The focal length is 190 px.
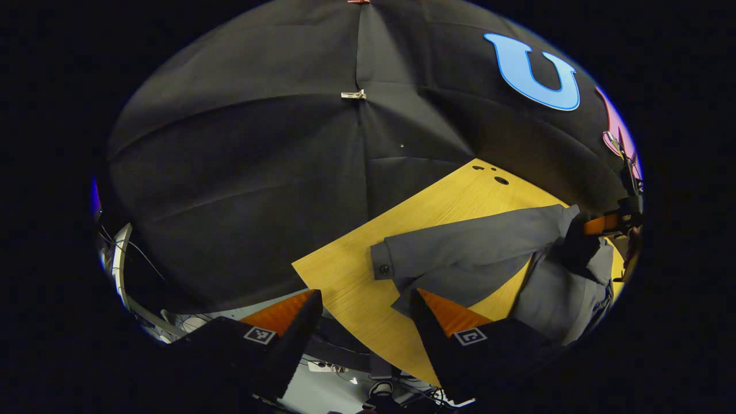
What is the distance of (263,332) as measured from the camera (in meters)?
0.06

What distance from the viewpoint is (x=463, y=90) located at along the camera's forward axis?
427 mm

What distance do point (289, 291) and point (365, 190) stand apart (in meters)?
0.72

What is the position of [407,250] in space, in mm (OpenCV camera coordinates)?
(56, 62, 250)

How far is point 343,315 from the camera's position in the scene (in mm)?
187

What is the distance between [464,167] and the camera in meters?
0.57

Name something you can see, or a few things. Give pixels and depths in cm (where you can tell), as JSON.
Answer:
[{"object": "metal clip", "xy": [353, 95], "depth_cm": 51.6}, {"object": "garment", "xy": [552, 299]}]

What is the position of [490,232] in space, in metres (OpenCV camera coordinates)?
(0.230, 0.044, 0.290)

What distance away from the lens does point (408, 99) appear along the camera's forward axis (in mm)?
560

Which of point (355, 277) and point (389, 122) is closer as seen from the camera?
point (355, 277)

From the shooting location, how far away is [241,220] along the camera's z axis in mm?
523

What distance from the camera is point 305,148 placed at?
0.54 metres

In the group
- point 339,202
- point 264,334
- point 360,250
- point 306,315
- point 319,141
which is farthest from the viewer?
point 339,202

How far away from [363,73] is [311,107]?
0.25 meters

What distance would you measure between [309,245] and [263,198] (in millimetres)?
319

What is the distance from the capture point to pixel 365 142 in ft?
2.11

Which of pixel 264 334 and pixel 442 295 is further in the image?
pixel 442 295

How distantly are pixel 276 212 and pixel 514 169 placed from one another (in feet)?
2.90
